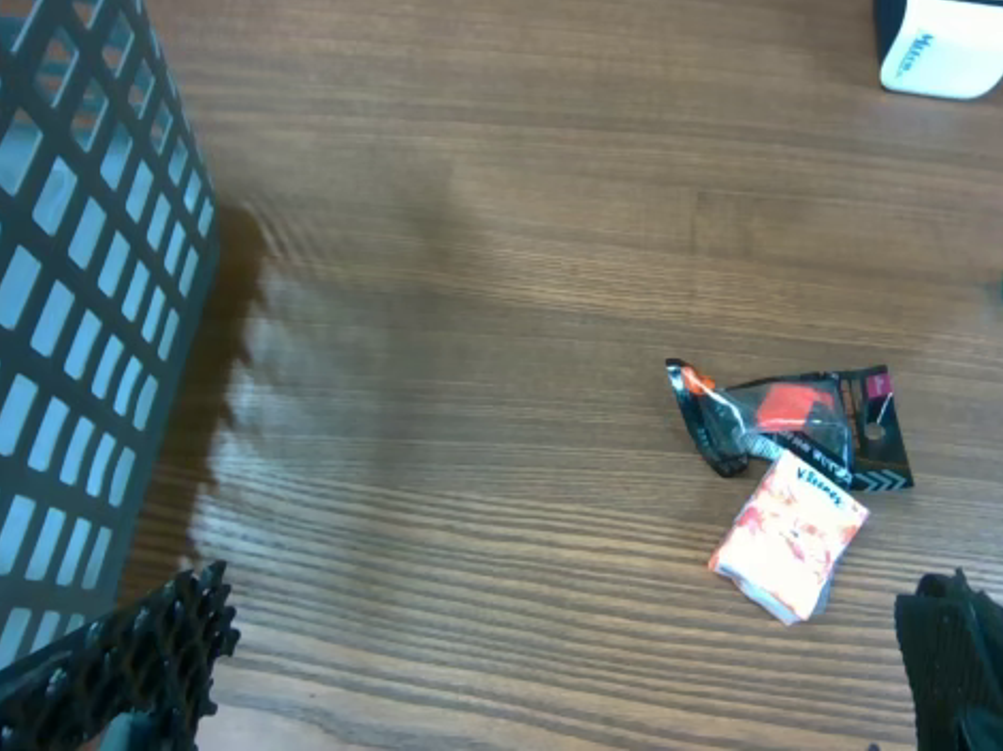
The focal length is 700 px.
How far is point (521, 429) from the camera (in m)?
0.392
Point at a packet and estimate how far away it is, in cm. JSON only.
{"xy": [820, 417], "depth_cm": 38.3}
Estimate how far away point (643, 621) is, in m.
0.357
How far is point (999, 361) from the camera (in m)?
0.434
